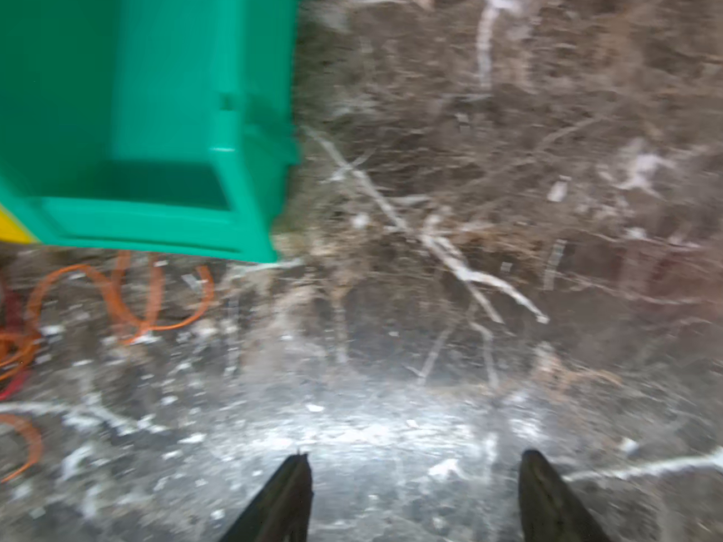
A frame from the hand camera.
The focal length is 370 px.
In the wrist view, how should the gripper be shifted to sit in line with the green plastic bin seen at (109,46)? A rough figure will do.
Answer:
Left: 17 centimeters and up: 9 centimeters
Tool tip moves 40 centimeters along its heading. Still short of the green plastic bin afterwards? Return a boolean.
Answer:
False
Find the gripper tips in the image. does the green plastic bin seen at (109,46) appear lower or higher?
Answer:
Higher
